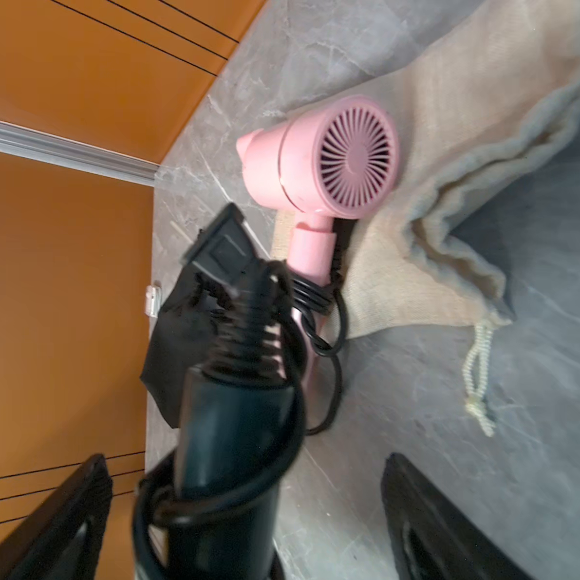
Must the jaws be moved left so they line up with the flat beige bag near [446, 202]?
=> No
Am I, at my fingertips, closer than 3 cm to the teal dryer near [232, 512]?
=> Yes
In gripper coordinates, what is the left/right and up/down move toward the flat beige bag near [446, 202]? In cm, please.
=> 8.5 right, then 5.5 up
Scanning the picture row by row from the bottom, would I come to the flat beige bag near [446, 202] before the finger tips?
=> No
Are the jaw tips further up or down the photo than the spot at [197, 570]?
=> Up
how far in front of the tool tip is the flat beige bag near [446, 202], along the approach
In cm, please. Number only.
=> 7.8
